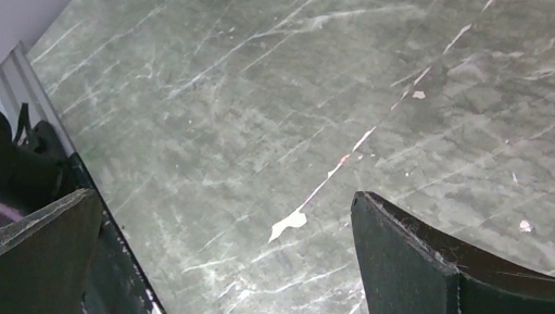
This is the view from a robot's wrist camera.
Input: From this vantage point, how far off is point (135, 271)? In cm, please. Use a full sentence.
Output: Looking through the camera, point (135, 271) is about 40.5 centimeters away.
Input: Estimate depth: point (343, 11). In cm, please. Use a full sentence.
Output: Point (343, 11) has a depth from the camera of 40.5 centimeters.
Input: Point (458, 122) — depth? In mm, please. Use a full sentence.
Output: From the lens, point (458, 122) is about 322 millimeters away.
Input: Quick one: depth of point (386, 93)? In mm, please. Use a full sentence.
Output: Point (386, 93) has a depth from the camera of 356 millimeters.
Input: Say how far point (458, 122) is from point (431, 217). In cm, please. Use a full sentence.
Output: The distance of point (458, 122) from point (431, 217) is about 6.8 centimeters.
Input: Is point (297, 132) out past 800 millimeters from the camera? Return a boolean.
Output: false
